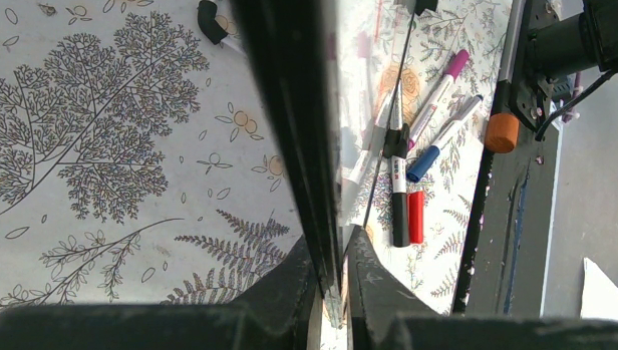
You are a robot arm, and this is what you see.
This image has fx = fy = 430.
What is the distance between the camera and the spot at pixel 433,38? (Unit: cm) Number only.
39.9
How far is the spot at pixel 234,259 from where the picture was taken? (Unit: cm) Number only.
25.1
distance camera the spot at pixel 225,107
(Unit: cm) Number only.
26.3
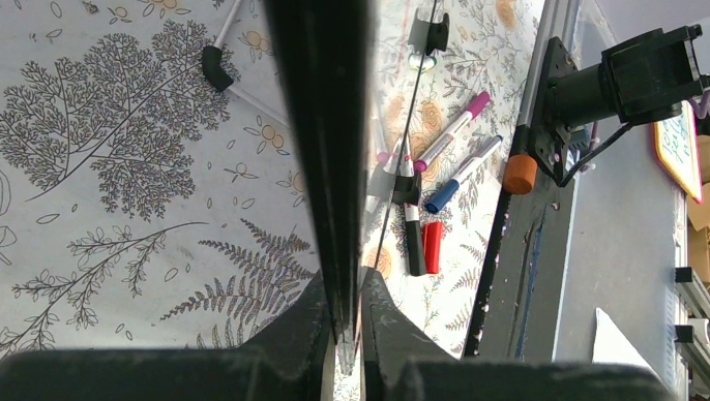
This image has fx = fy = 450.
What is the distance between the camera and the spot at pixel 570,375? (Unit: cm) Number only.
3.3
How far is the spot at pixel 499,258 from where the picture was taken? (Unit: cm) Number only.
42.0
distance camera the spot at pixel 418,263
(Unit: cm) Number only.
33.3
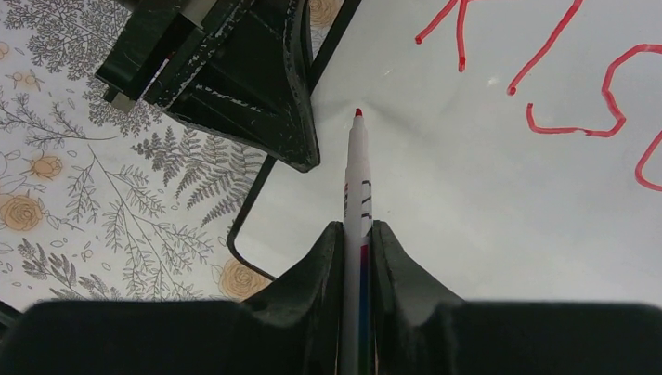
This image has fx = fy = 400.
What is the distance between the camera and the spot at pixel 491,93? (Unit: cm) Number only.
15.9
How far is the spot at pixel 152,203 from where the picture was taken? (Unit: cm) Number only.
32.8
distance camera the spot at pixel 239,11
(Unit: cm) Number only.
13.4
